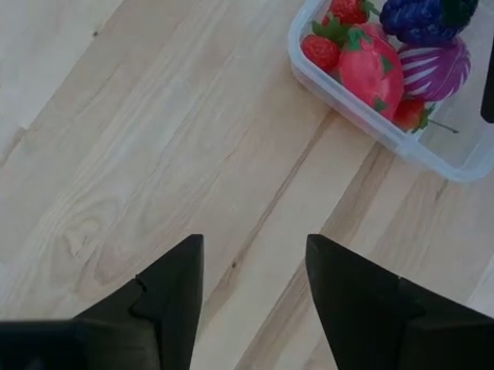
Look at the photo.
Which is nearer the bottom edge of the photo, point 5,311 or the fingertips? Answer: Point 5,311 is nearer the bottom of the photo than the fingertips.
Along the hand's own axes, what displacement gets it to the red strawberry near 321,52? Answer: The fingertips need to go 5.9 cm right, 6.8 cm up and 17.4 cm forward.
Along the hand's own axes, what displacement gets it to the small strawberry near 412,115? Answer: The fingertips need to go 13.4 cm right, 2.2 cm up and 17.5 cm forward.
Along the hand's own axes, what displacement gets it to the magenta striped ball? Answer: The fingertips need to go 14.0 cm right, 5.8 cm up and 16.4 cm forward.
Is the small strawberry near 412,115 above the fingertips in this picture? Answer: Yes.
